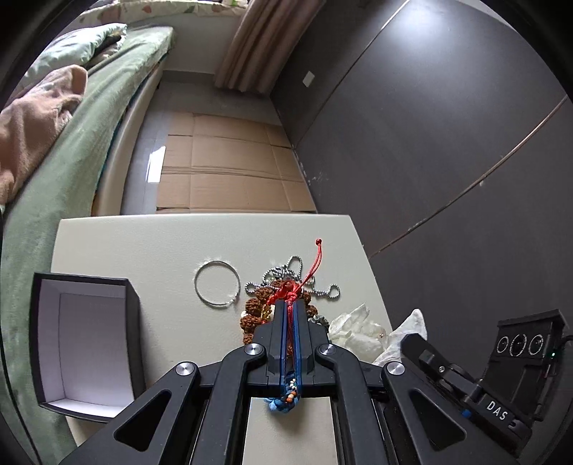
**Question:** In this image, which is closer: point (238, 86) or point (186, 147)? Use a full sentence.
**Answer:** Comparing point (238, 86) with point (186, 147), the nearer to the camera is point (186, 147).

**Question:** Give me the range from the camera to point (447, 226). Tell me briefly.
**Answer:** The image puts point (447, 226) at a depth of 498 mm.

**Question:** Do you think point (454, 347) or point (209, 184) is closer to the camera? Use a full sentence.
**Answer:** Between point (454, 347) and point (209, 184), the one that comes first in depth is point (454, 347).

**Question:** For this image, determine the depth of point (286, 167). Tell me briefly.
**Answer:** In camera coordinates, point (286, 167) has a depth of 1074 mm.

